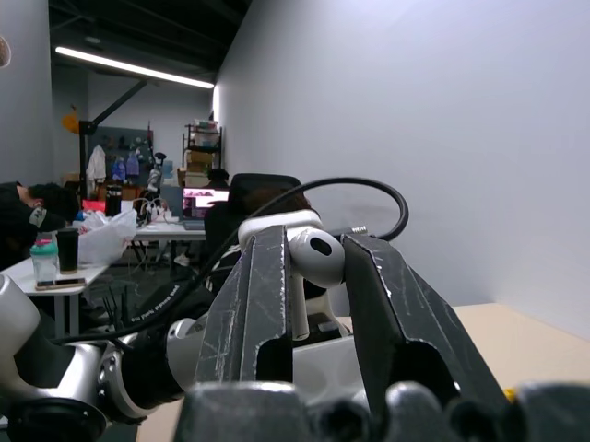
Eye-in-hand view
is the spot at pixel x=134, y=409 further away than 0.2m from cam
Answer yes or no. Yes.
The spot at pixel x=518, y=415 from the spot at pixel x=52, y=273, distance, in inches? It's about 61in.
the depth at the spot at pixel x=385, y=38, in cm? That's 130cm.
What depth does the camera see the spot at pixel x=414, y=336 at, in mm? The camera is 61mm from the spot at pixel x=414, y=336.
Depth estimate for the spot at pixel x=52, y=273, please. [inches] It's about 51in away.
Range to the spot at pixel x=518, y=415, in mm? Depth: 45mm.
